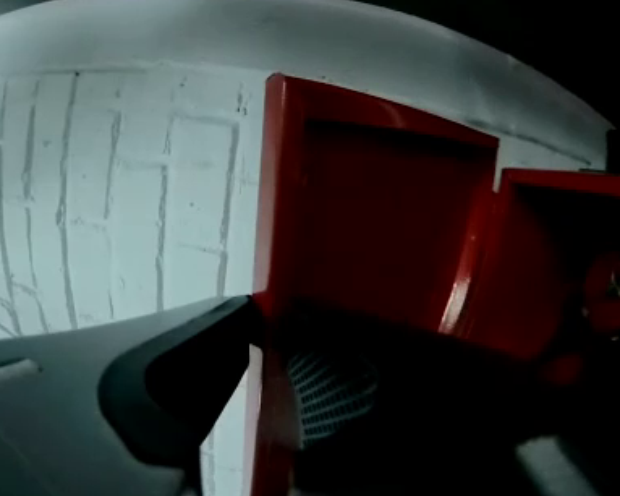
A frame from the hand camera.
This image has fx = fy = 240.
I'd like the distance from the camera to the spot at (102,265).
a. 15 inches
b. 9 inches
b. 9 inches

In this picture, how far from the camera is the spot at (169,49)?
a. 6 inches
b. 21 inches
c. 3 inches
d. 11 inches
a. 6 inches

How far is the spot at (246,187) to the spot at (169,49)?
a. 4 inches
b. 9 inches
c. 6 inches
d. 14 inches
c. 6 inches

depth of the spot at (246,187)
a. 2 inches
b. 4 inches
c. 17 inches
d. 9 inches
d. 9 inches

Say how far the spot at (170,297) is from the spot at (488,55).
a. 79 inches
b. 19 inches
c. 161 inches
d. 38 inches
b. 19 inches

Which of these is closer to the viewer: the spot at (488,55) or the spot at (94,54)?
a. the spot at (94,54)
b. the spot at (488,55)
a. the spot at (94,54)

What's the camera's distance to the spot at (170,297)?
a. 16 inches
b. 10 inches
b. 10 inches

